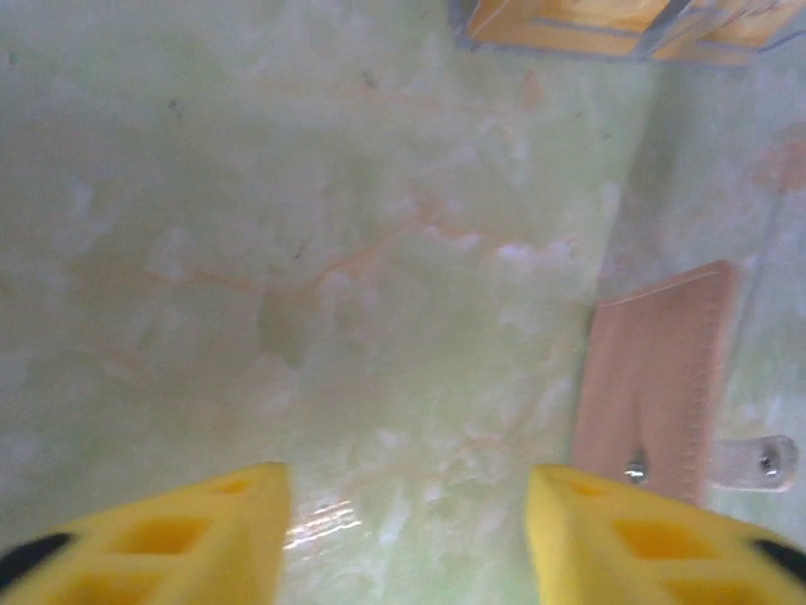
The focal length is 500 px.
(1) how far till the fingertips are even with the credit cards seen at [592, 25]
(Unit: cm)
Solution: 13.0 centimetres
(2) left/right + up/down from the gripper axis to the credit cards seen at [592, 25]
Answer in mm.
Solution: 63 millimetres right / 73 millimetres up
